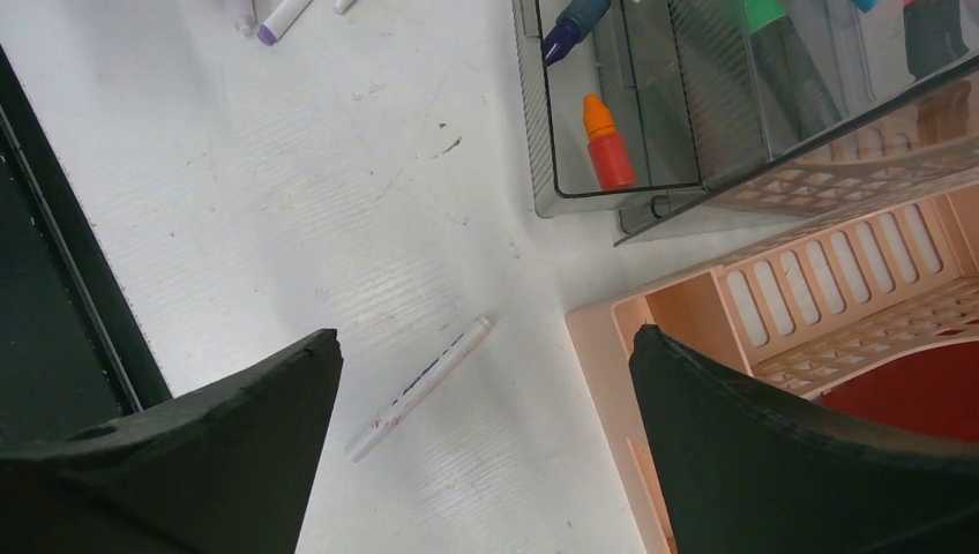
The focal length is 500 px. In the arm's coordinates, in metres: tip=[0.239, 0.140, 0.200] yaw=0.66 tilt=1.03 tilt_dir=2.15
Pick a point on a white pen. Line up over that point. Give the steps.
White pen: at (443, 364)
Where the gripper would land: (452, 348)
Error right in the picture ≈ -0.005 m
Error up in the picture ≈ -0.010 m
Picture right, in the arm's axes = (cos(yaw), sin(yaw)) = (cos(0.66), sin(0.66)) = (0.790, 0.613)
Picture up, in the arm's axes = (-sin(yaw), cos(yaw)) = (-0.613, 0.790)
Move = error right × picture right + error up × picture up = -0.005 × (0.790, 0.613) + (-0.010) × (-0.613, 0.790) = (0.002, -0.011) m
Goal = tip + move = (0.239, 0.140) + (0.002, -0.011) = (0.241, 0.129) m
Length of the move = √(0.002² + (-0.011)²) = 0.011 m
Lined up before moving (within 0.02 m)? 0.011 < 0.02, so yes
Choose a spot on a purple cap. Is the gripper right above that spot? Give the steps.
Purple cap: at (562, 37)
Where the gripper would land: (452, 348)
Error right in the picture ≈ 0.059 m
Error up in the picture ≈ 0.180 m
Picture right, in the arm's axes = (cos(yaw), sin(yaw)) = (cos(0.66), sin(0.66)) = (0.790, 0.613)
Picture up, in the arm's axes = (-sin(yaw), cos(yaw)) = (-0.613, 0.790)
Move = error right × picture right + error up × picture up = 0.059 × (0.790, 0.613) + 0.180 × (-0.613, 0.790) = (-0.064, 0.178) m
Goal = tip + move = (0.239, 0.140) + (-0.064, 0.178) = (0.175, 0.318) m
Length of the move = √((-0.064)² + 0.178²) = 0.189 m
Lined up (within 0.02 m)? 0.189 ≥ 0.02, so no
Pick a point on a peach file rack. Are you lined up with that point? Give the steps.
Peach file rack: at (844, 294)
Where the gripper would land: (452, 348)
Error right in the picture ≈ 0.299 m
Error up in the picture ≈ 0.040 m
Picture right, in the arm's axes = (cos(yaw), sin(yaw)) = (cos(0.66), sin(0.66)) = (0.790, 0.613)
Picture up, in the arm's axes = (-sin(yaw), cos(yaw)) = (-0.613, 0.790)
Move = error right × picture right + error up × picture up = 0.299 × (0.790, 0.613) + 0.040 × (-0.613, 0.790) = (0.212, 0.215) m
Goal = tip + move = (0.239, 0.140) + (0.212, 0.215) = (0.451, 0.355) m
Length of the move = √(0.212² + 0.215²) = 0.302 m
Lined up (within 0.02 m)? 0.302 ≥ 0.02, so no
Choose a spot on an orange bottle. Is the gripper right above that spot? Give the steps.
Orange bottle: at (606, 144)
Where the gripper would land: (452, 348)
Error right in the picture ≈ 0.083 m
Error up in the picture ≈ 0.114 m
Picture right, in the arm's axes = (cos(yaw), sin(yaw)) = (cos(0.66), sin(0.66)) = (0.790, 0.613)
Picture up, in the arm's axes = (-sin(yaw), cos(yaw)) = (-0.613, 0.790)
Move = error right × picture right + error up × picture up = 0.083 × (0.790, 0.613) + 0.114 × (-0.613, 0.790) = (-0.004, 0.141) m
Goal = tip + move = (0.239, 0.140) + (-0.004, 0.141) = (0.235, 0.281) m
Length of the move = √((-0.004)² + 0.141²) = 0.141 m
Lined up (within 0.02 m)? 0.141 ≥ 0.02, so no
